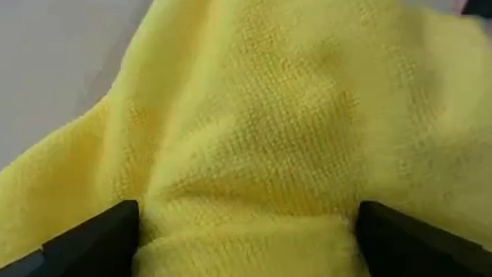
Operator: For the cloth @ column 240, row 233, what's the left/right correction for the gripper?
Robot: left: 0.004 metres
